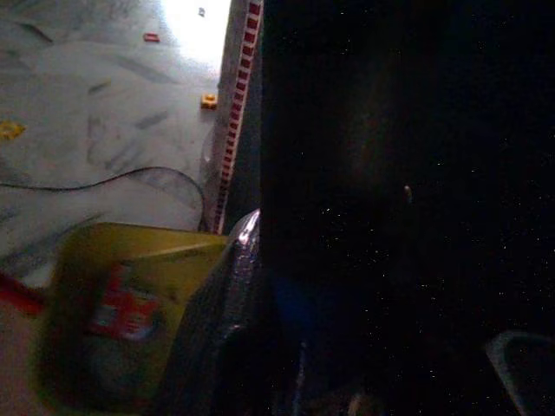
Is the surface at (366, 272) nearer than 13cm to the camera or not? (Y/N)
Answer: Y
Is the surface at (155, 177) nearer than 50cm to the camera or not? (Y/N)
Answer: N
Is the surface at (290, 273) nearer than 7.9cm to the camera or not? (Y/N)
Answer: Y
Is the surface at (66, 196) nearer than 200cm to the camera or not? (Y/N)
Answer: Y
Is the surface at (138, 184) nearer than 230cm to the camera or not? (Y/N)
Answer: Y
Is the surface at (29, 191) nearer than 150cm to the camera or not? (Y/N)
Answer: Y
